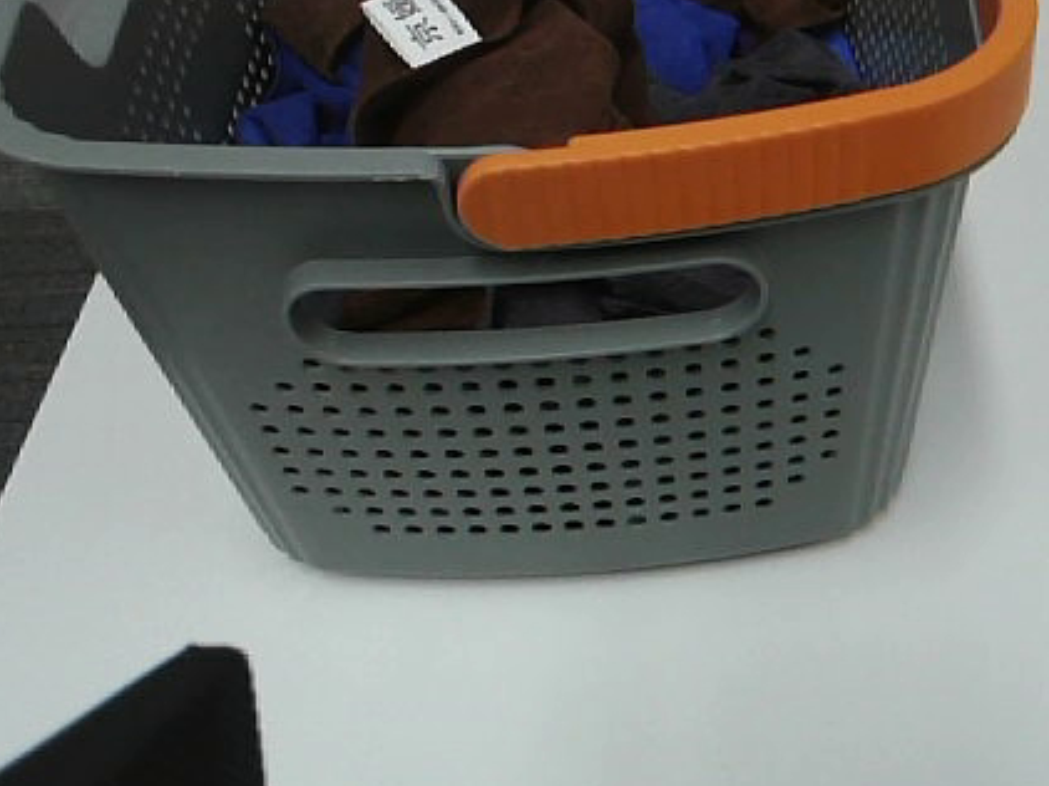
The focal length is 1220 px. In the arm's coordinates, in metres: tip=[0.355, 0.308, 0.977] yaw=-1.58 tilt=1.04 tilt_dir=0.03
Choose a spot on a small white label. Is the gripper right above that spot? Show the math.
Small white label: at (421, 21)
Going straight down, the gripper lands: below the image
Error right in the image: about -0.097 m
Error up in the image: about 0.309 m
Image right, in the arm's axes = (cos(yaw), sin(yaw)) = (cos(-1.58), sin(-1.58)) = (-0.009, -1.000)
Image up, in the arm's axes = (-sin(yaw), cos(yaw)) = (1.000, -0.009)
Move = error right * image right + error up * image up = -0.097 * (-0.009, -1.000) + 0.309 * (1.000, -0.009) = (0.310, 0.094) m
Target = tip + move = (0.355, 0.308) + (0.310, 0.094) = (0.665, 0.402) m
Distance to move = sqrt(0.310^2 + 0.094^2) = 0.324 m
Lined up (within 0.02 m)? 0.324 >= 0.02, so no
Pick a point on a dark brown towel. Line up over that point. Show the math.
Dark brown towel: at (530, 3)
Going straight down, the gripper lands: below the image
Error right in the image: about -0.063 m
Error up in the image: about 0.334 m
Image right, in the arm's axes = (cos(yaw), sin(yaw)) = (cos(-1.58), sin(-1.58)) = (-0.009, -1.000)
Image up, in the arm's axes = (-sin(yaw), cos(yaw)) = (1.000, -0.009)
Move = error right * image right + error up * image up = -0.063 * (-0.009, -1.000) + 0.334 * (1.000, -0.009) = (0.335, 0.060) m
Target = tip + move = (0.355, 0.308) + (0.335, 0.060) = (0.690, 0.368) m
Distance to move = sqrt(0.335^2 + 0.060^2) = 0.340 m
Already lined up (within 0.02 m)? 0.340 >= 0.02, so no
